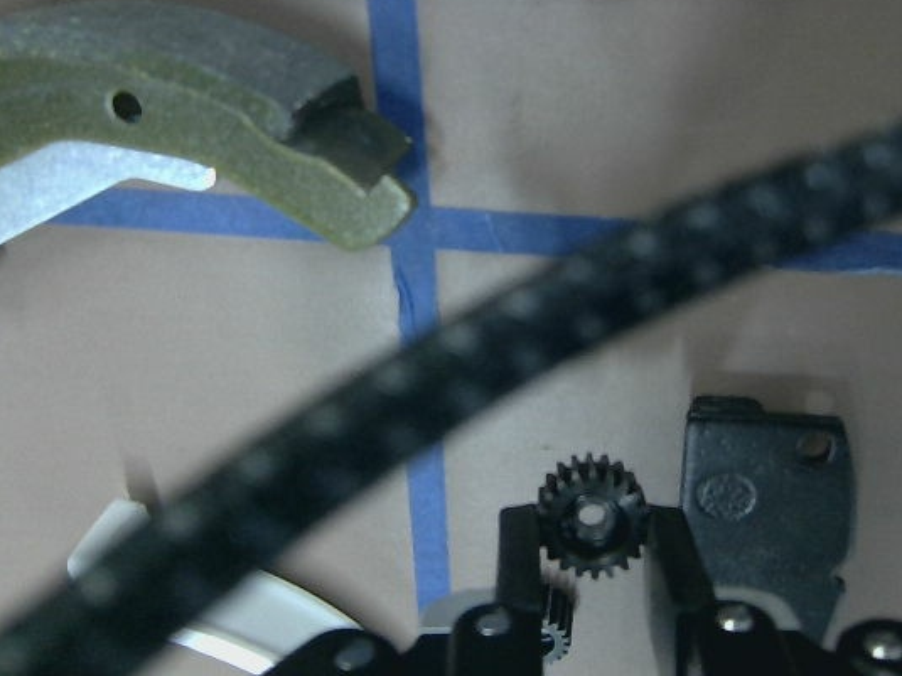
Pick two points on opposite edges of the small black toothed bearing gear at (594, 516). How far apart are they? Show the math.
Actual span ≈ 2.0 cm
Edge pixels: (540, 516), (646, 516)
Span in the image = 646 − 540 = 106 px
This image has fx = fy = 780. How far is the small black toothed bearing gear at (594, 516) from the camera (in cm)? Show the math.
Distance = focal length × actual span ÷ span in the image = 780 × 2.0 ÷ 106 = 14.7 cm
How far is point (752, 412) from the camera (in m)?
0.176
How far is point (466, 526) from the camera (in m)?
0.211
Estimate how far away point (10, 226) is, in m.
0.171
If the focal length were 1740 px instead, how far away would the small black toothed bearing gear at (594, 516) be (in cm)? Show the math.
Distance = focal length × actual span ÷ span in the image = 1740 × 2.0 ÷ 106 = 32.8 cm
